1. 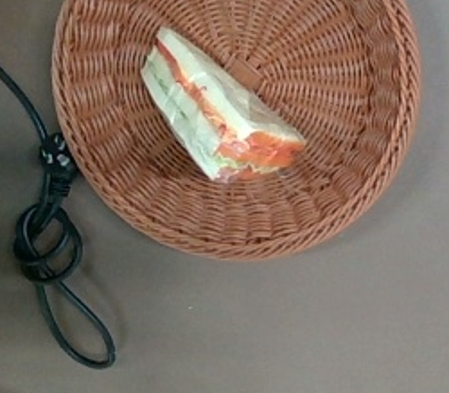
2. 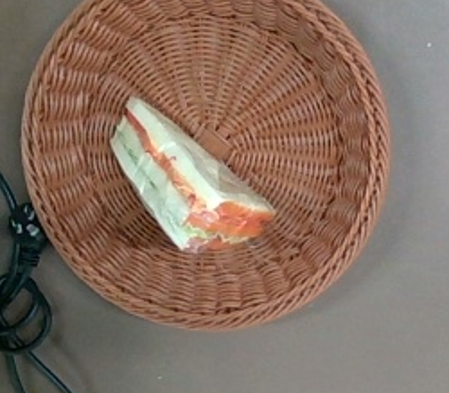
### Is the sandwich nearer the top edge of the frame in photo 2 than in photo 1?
no

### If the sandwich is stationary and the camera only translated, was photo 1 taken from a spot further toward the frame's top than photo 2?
no

